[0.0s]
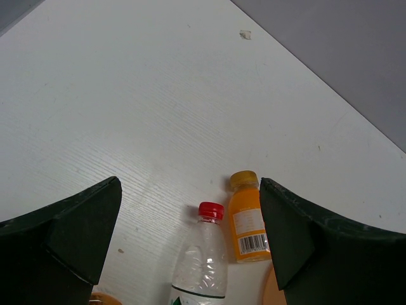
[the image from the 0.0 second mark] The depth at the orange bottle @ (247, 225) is 12.4 inches.
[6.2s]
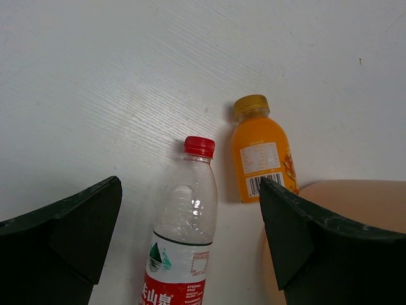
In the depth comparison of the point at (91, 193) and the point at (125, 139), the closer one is the point at (91, 193).
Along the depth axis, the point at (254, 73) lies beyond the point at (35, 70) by 2.8 inches.
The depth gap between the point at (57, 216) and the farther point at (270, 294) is 8.1 inches.
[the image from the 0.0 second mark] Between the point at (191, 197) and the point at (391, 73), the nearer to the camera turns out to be the point at (191, 197).
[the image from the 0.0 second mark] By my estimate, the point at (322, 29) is 18.5 inches from the camera.
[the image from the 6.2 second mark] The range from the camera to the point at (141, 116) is 10.8 inches.
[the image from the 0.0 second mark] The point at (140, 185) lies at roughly 12.6 inches from the camera.
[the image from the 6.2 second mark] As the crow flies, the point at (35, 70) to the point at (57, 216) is 8.7 inches.
